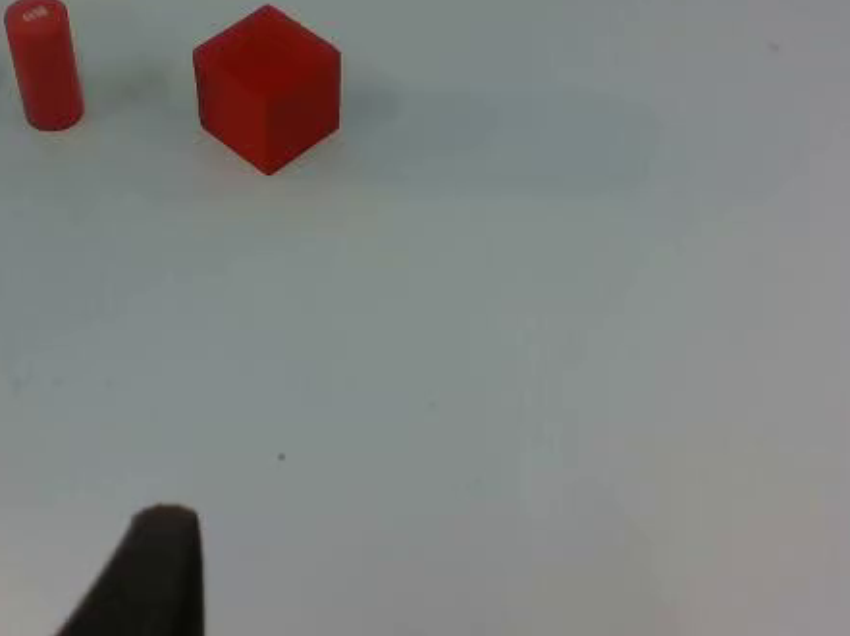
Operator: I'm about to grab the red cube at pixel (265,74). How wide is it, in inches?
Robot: 2.9 in.
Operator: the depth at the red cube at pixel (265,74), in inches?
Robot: 20.6 in.
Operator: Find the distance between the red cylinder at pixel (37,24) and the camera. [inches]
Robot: 21.1 in.
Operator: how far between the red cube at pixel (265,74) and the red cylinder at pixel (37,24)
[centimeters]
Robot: 10.7 cm.
